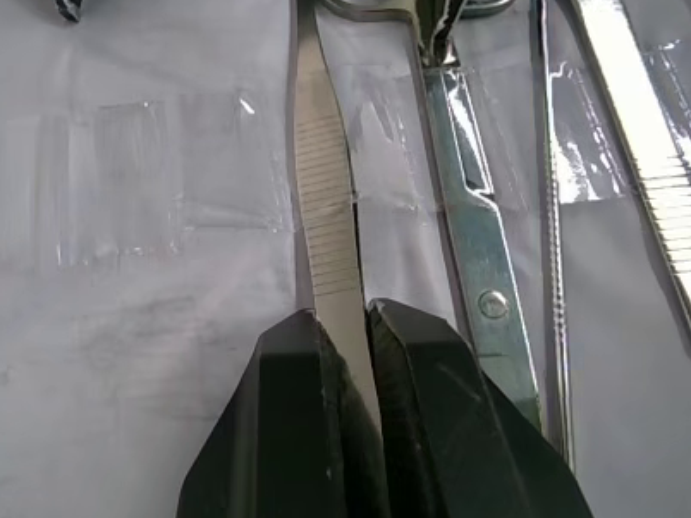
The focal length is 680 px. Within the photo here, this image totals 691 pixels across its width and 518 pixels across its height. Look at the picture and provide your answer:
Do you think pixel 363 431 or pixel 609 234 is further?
pixel 609 234

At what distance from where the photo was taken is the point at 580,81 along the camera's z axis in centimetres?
13.1

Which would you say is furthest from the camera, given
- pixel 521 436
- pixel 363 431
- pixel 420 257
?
pixel 420 257

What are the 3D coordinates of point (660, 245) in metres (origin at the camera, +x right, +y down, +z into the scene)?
(0.053, -0.002, 0.119)

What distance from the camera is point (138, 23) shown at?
13.2 cm

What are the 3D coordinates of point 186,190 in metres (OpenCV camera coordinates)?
(-0.028, -0.012, 0.117)

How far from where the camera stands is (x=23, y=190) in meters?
0.11

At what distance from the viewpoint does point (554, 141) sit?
4.95 inches

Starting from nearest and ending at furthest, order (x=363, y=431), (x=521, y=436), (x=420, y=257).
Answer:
(x=521, y=436) → (x=363, y=431) → (x=420, y=257)

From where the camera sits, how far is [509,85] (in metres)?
0.13

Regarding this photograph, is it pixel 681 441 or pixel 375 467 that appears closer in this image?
pixel 375 467

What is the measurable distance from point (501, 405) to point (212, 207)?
0.207ft

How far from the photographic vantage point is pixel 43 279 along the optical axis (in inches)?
4.18

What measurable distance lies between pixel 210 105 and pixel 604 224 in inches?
2.87

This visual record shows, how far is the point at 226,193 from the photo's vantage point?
0.12m

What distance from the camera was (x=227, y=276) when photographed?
0.11 metres

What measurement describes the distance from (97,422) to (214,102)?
6.1 cm

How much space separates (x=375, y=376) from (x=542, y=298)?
3.5 centimetres

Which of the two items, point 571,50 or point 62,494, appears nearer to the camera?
point 62,494

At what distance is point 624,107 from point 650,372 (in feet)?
0.16

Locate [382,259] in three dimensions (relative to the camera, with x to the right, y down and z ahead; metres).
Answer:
(0.006, 0.000, 0.114)

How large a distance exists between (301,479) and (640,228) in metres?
0.08

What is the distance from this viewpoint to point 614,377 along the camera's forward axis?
11.0cm
